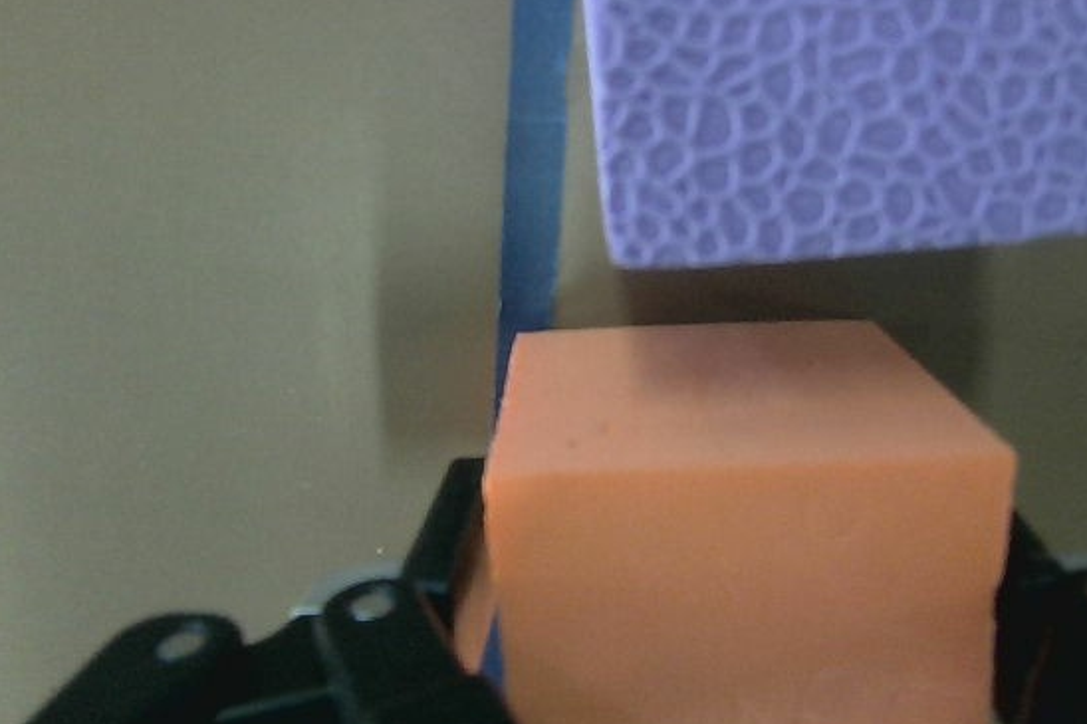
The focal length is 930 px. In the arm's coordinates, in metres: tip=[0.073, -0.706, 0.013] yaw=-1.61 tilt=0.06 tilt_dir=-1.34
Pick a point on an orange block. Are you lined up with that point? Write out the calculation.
Orange block: at (746, 514)
Where the gripper would land: (711, 496)
Error right in the picture ≈ 0.000 m
Error up in the picture ≈ 0.018 m
Picture right, in the arm's axes = (cos(yaw), sin(yaw)) = (cos(-1.61), sin(-1.61)) = (-0.039, -0.999)
Picture up, in the arm's axes = (-sin(yaw), cos(yaw)) = (0.999, -0.039)
Move = error right · picture right + error up · picture up = 0.000 · (-0.039, -0.999) + 0.018 · (0.999, -0.039) = (0.018, -0.001) m
Goal = tip + move = (0.073, -0.706) + (0.018, -0.001) = (0.091, -0.707) m
Length of the move = √(0.018² + (-0.001)²) = 0.018 m
Lined up (within 0.02 m)? 0.018 < 0.02, so yes
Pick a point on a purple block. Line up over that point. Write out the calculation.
Purple block: at (879, 16)
Where the gripper would land: (711, 496)
Error right in the picture ≈ 0.012 m
Error up in the picture ≈ 0.076 m
Picture right, in the arm's axes = (cos(yaw), sin(yaw)) = (cos(-1.61), sin(-1.61)) = (-0.039, -0.999)
Picture up, in the arm's axes = (-sin(yaw), cos(yaw)) = (0.999, -0.039)
Move = error right · picture right + error up · picture up = 0.012 · (-0.039, -0.999) + 0.076 · (0.999, -0.039) = (0.075, -0.015) m
Goal = tip + move = (0.073, -0.706) + (0.075, -0.015) = (0.148, -0.721) m
Length of the move = √(0.075² + (-0.015)²) = 0.076 m
Lined up before the move (within 0.02 m)? 0.076 ≥ 0.02, so no
